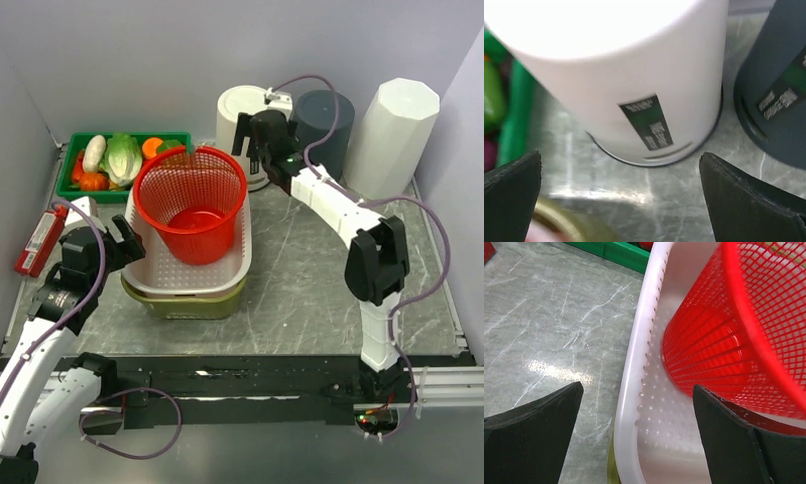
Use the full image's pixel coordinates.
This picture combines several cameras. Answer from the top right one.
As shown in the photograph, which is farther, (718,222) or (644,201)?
(644,201)

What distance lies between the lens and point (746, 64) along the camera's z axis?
32.1 centimetres

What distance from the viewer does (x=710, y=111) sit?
29.5cm

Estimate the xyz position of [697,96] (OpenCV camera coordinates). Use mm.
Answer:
(43, -20, 230)

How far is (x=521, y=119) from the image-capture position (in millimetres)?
376

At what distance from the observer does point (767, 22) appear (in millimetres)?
257

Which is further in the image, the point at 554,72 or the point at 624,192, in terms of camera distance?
the point at 624,192

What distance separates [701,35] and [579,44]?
7.2 cm

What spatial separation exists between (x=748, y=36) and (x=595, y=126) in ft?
0.89

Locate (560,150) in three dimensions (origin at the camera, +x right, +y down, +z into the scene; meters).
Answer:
(-0.122, 0.042, 0.391)

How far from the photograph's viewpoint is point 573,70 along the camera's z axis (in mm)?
148

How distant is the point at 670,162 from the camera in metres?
0.35

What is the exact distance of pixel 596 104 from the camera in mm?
192

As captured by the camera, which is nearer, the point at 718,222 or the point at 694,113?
the point at 718,222

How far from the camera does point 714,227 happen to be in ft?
0.41

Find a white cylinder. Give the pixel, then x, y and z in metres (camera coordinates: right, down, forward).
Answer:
(611,41), at (-0.016, -0.039, 0.135)

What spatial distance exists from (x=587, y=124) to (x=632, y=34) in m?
0.13

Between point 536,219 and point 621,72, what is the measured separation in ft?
0.42
